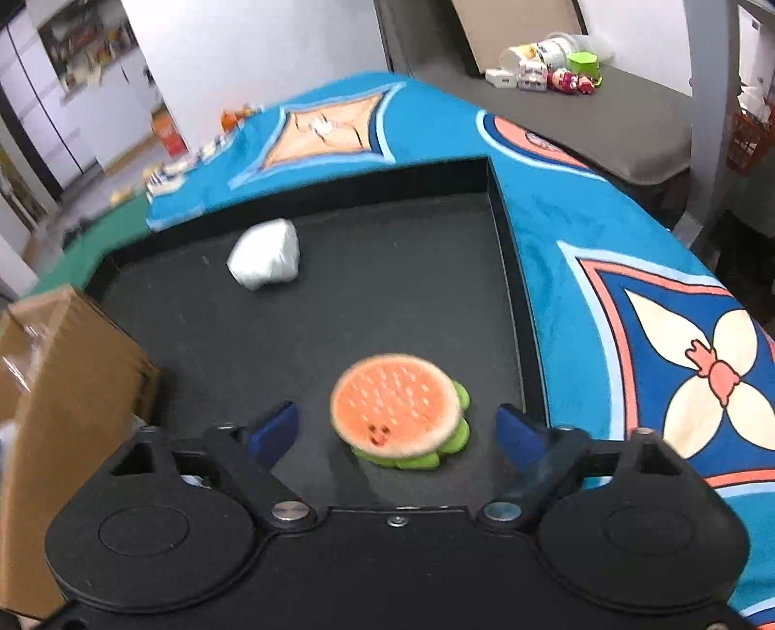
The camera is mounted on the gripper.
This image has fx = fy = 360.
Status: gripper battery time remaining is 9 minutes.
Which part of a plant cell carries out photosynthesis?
The chloroplast
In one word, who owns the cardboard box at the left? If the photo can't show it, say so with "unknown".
Unknown
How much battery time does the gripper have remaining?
The gripper has 9 minutes of battery time remaining.
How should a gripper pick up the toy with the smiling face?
Close the fingers gently around its sides and lift it slowly so it isn't squashed or dropped.
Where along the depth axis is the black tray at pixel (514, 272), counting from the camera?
176 mm
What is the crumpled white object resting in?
It is resting in the black tray.
